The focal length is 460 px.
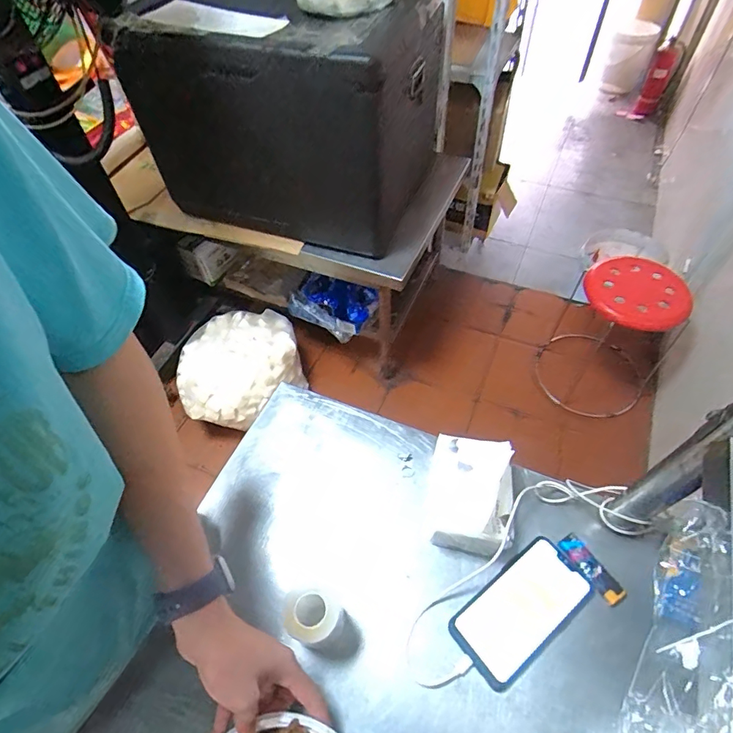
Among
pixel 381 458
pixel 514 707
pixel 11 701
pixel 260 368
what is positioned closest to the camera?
pixel 11 701

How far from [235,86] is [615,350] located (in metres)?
1.588

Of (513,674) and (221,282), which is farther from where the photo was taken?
(221,282)

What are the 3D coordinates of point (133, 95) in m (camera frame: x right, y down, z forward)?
(-0.538, -0.627, 1.055)

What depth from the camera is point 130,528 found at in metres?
0.389

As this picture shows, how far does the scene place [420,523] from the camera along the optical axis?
0.563 m

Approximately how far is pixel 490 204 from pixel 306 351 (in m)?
1.091

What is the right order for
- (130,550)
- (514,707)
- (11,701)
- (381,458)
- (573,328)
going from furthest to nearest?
(573,328) > (381,458) > (514,707) > (130,550) > (11,701)

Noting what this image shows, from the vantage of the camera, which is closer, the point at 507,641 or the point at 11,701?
the point at 11,701

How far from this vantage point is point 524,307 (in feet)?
6.249

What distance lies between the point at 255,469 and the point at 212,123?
2.792 feet

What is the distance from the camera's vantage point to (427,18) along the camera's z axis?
39.14 inches

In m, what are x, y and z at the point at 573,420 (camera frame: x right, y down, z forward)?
(0.713, 0.187, 1.575)

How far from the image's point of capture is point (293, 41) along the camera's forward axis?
0.896 m

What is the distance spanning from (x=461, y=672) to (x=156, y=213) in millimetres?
1401

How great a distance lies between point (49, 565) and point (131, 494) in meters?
0.116

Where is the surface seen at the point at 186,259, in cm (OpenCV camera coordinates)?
(-66.0, -39.1, 167.2)

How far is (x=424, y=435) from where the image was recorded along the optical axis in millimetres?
628

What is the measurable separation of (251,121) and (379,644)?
3.427 ft

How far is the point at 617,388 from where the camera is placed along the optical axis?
1.664 m

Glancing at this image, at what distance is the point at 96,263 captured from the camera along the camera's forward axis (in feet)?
1.092

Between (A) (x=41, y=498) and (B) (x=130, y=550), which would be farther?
(B) (x=130, y=550)

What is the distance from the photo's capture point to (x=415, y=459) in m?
0.620
